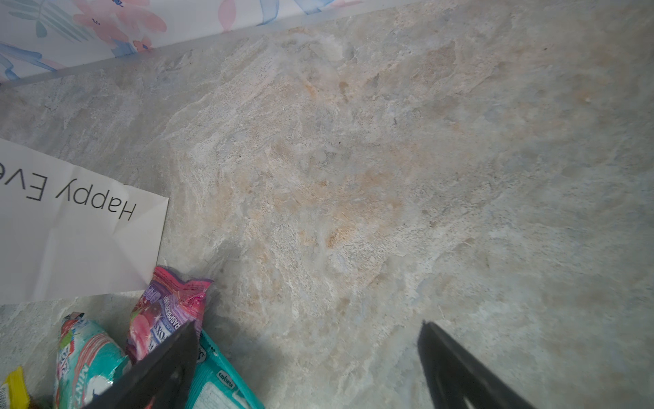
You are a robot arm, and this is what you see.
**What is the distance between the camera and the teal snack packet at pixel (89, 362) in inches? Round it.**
approx. 9 inches

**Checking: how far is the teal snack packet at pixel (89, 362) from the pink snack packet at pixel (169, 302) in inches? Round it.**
approx. 4 inches

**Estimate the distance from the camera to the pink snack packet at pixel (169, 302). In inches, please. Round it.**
approx. 9 inches

